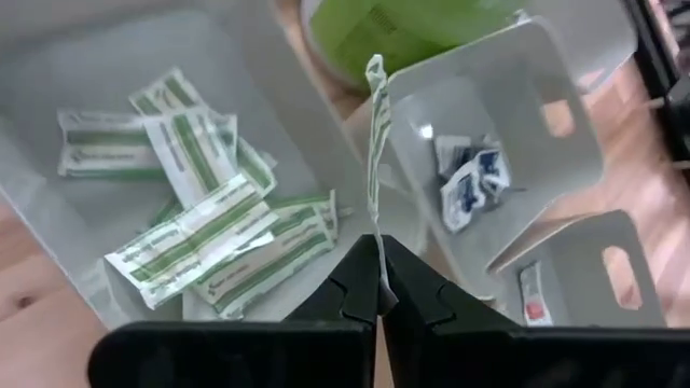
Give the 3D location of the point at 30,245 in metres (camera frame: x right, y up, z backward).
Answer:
(-0.152, -0.023, -0.165)

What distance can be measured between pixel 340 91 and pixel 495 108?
0.159 m

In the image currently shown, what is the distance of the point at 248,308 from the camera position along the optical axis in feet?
0.663

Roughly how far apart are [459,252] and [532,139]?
0.412ft

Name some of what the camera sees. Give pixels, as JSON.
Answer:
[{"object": "strip", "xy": [376, 152]}]

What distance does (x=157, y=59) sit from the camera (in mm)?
202

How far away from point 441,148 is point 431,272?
0.760 feet

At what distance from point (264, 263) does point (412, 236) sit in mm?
90

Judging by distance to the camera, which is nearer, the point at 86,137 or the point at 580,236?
the point at 86,137

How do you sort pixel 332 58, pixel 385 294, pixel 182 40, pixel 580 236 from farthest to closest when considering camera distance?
pixel 580 236
pixel 332 58
pixel 182 40
pixel 385 294

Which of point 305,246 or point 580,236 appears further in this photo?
point 580,236

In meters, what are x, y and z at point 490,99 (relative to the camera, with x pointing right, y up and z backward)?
(0.135, 0.091, -0.328)

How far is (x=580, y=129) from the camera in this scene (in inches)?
11.19

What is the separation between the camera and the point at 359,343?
0.034m

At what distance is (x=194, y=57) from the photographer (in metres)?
0.213

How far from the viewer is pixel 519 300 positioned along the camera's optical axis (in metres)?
0.323

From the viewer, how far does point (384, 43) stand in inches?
8.23

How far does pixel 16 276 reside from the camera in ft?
0.530
